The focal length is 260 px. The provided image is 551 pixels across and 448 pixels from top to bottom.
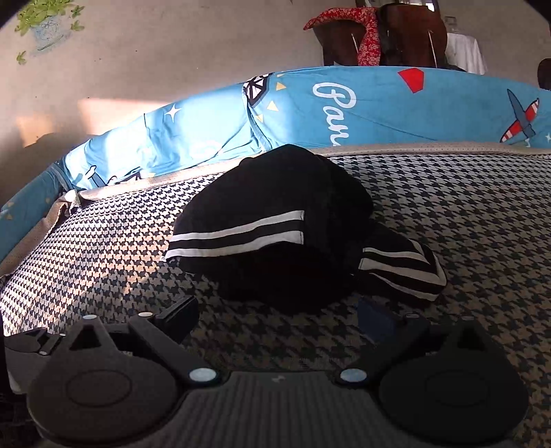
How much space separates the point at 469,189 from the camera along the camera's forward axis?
1.016 ft

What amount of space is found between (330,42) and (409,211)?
1385 mm

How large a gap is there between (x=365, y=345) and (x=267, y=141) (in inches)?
17.08

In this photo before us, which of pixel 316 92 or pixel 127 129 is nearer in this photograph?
pixel 316 92

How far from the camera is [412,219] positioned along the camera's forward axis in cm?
29.7

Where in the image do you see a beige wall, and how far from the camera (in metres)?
(172,51), 0.849 metres

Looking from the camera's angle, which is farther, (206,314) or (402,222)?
(402,222)

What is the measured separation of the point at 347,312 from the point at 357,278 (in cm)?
3.6

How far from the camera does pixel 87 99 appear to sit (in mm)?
702

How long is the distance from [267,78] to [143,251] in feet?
1.366

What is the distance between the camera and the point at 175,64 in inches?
35.03

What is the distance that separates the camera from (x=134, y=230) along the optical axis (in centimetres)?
42.6

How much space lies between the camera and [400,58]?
0.906 metres

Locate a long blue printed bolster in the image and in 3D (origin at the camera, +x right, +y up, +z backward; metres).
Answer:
(344,114), at (0.132, 0.247, -0.453)

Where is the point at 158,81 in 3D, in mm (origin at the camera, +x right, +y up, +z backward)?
(-519, 689, -881)

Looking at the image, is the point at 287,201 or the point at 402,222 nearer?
the point at 287,201

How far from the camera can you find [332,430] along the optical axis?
0.131 ft

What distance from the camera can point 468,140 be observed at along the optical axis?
0.406 meters

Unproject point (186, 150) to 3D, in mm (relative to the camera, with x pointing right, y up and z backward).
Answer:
(-208, 203, -539)
